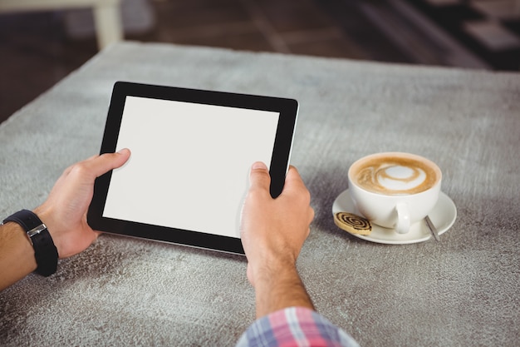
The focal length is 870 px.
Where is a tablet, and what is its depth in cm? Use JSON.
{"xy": [188, 161], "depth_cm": 105.2}
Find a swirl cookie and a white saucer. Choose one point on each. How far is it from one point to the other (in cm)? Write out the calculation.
Swirl cookie: pixel (352, 223), depth ≈ 104.6 cm
White saucer: pixel (415, 230), depth ≈ 104.9 cm
Offset across the image ≈ 7.7 cm
Depth offset = 104.9 − 104.6 = 0.3 cm
Total distance = √(offset across the image² + depth offset²) = √(7.7² + 0.3²) = 7.7 cm
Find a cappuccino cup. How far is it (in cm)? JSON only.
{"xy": [394, 188], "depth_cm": 104.0}
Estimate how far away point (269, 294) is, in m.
0.909
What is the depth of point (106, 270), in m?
1.026
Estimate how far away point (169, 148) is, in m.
1.060
